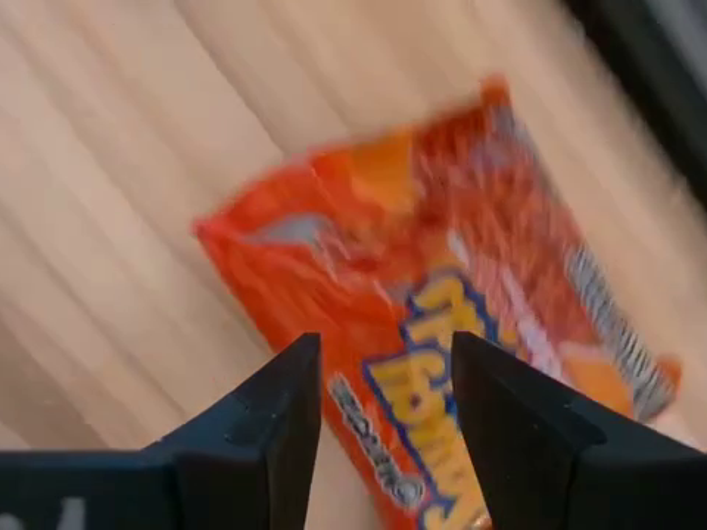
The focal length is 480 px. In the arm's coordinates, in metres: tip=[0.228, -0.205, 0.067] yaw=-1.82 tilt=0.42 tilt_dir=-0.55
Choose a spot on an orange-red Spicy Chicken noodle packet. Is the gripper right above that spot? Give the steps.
Orange-red Spicy Chicken noodle packet: pixel (398, 242)
Going straight down, the gripper lands at: (360, 330)
Error right in the picture ~ 0.013 m
Error up in the picture ~ 0.030 m
Picture right, in the arm's axes = (cos(yaw), sin(yaw)) = (cos(-1.82), sin(-1.82)) = (-0.247, -0.969)
Picture up, in the arm's axes = (-sin(yaw), cos(yaw)) = (0.969, -0.247)
Move = error right * picture right + error up * picture up = 0.013 * (-0.247, -0.969) + 0.030 * (0.969, -0.247) = (0.026, -0.020) m
Target = tip + move = (0.228, -0.205) + (0.026, -0.020) = (0.254, -0.225) m
Distance to move = sqrt(0.026**2 + (-0.020)**2) = 0.033 m
Lined up (within 0.02 m)? 0.033 >= 0.02, so no
